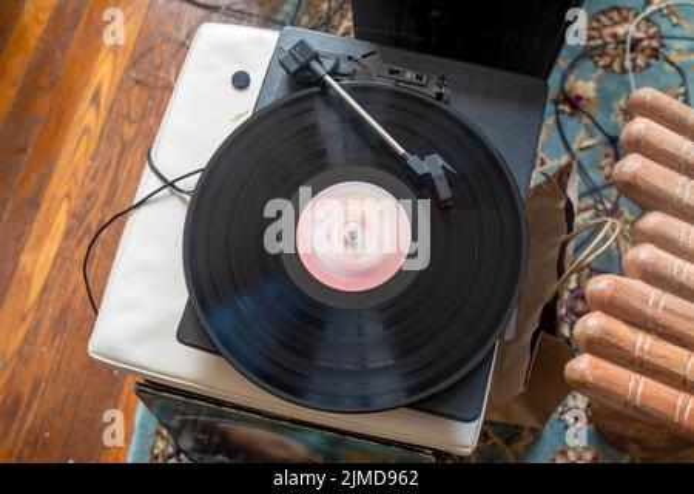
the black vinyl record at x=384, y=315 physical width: 298 millimeters.
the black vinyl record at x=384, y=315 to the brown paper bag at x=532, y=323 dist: 241 millimeters.
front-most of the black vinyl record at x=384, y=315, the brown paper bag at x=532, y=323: The black vinyl record.
